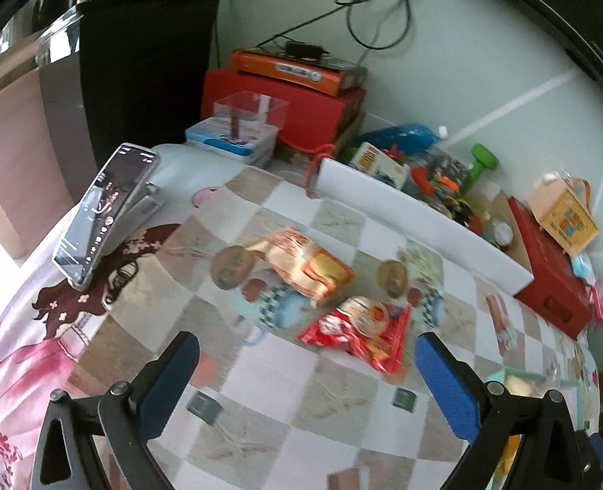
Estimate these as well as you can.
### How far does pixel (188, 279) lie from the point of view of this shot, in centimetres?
22.0 cm.

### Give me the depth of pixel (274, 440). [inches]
6.0 in.

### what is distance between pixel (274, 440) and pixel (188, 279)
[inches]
6.2 in.

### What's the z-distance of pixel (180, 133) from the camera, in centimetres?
45.9 cm.

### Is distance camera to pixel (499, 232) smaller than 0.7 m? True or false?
True.

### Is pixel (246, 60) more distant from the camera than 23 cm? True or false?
True.

